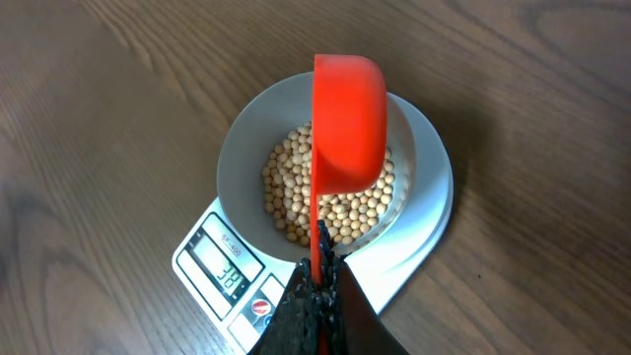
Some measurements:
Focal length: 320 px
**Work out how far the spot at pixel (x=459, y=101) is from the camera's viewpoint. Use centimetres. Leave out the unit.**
25.8

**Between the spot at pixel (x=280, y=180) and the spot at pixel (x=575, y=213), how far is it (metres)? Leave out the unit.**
0.200

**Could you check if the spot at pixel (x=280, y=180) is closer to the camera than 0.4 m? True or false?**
true

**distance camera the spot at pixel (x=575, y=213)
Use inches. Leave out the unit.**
8.4

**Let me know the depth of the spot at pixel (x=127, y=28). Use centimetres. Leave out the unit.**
40.6

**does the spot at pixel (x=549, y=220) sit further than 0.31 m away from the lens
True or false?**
false

